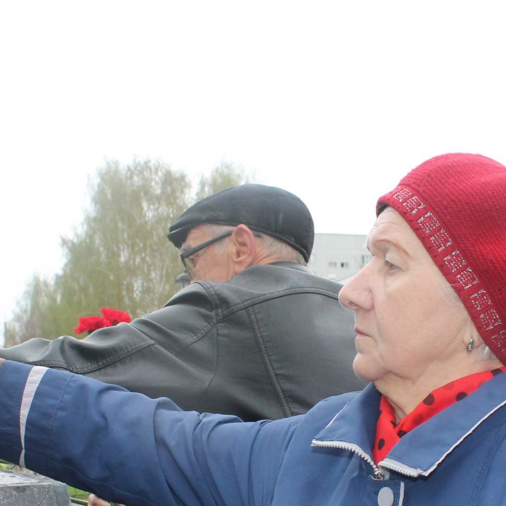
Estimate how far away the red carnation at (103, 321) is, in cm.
304.7
